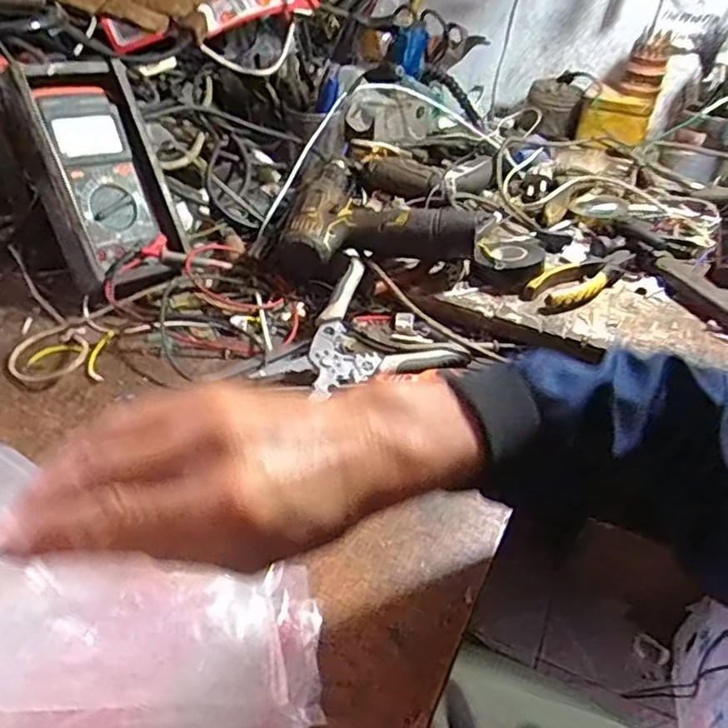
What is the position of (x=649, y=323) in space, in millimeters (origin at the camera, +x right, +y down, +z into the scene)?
(283, -40, 632)

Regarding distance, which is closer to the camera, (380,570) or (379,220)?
(380,570)

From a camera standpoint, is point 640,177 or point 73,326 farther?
point 640,177

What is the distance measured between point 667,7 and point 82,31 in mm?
795

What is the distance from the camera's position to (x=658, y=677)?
47.32 inches

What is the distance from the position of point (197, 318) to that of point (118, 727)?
1.216 ft

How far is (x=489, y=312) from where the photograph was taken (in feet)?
2.06

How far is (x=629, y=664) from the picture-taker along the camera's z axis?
1224mm

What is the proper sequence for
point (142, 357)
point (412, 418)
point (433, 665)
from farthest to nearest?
point (142, 357) → point (433, 665) → point (412, 418)

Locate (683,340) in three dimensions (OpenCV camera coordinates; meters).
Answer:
(0.306, -0.023, 0.610)

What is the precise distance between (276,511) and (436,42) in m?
1.07

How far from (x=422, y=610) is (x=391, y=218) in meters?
0.37

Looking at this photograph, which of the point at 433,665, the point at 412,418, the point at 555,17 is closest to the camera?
the point at 412,418

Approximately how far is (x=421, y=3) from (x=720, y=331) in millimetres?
812

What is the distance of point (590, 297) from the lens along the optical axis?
0.65 metres

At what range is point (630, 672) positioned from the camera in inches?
47.91

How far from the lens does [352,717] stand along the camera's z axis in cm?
34.6

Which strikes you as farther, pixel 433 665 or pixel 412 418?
pixel 433 665

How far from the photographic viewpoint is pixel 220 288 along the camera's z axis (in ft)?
2.06

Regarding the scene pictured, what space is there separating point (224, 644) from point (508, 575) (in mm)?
1074

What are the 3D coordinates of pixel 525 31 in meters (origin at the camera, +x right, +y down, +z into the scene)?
(0.278, -0.574, 1.098)

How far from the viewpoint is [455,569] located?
427mm

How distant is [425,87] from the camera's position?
1.00m
